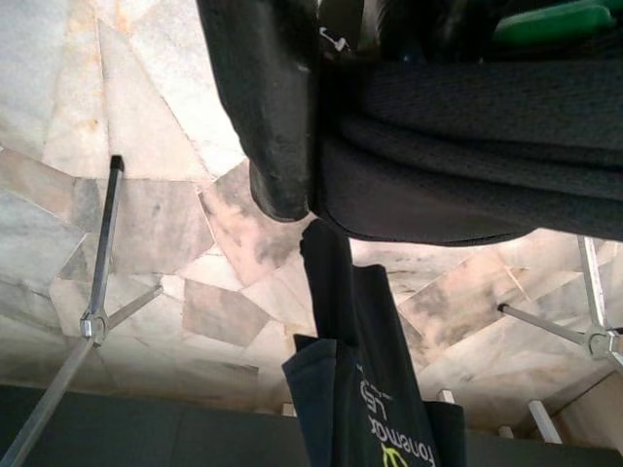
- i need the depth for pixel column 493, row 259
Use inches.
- About 42.6 in
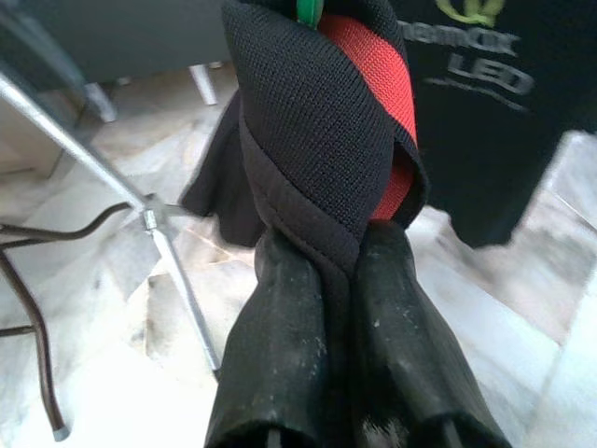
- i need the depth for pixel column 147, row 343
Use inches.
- About 32.8 in
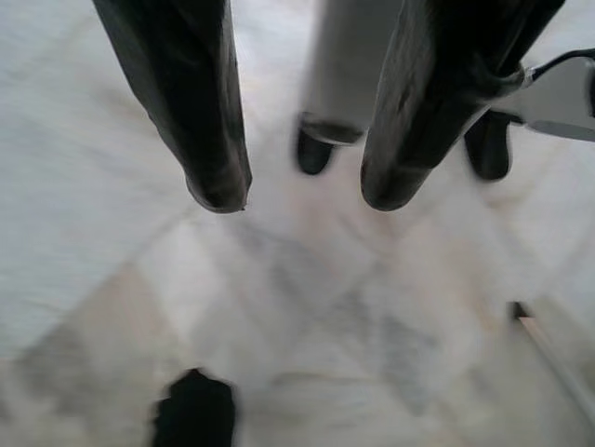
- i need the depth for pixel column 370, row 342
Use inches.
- About 24.9 in
